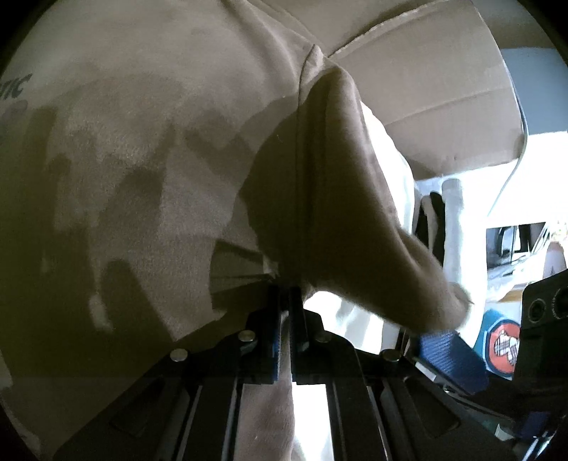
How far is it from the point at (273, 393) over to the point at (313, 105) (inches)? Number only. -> 7.8
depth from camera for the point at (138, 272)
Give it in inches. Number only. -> 3.3
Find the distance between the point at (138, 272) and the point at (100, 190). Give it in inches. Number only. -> 1.7
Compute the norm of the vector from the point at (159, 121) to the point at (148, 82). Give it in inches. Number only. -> 1.2
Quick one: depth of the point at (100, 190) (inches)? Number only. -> 2.9
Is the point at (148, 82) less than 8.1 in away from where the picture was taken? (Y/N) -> Y
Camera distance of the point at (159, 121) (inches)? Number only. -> 3.6
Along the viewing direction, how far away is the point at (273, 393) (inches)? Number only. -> 4.1
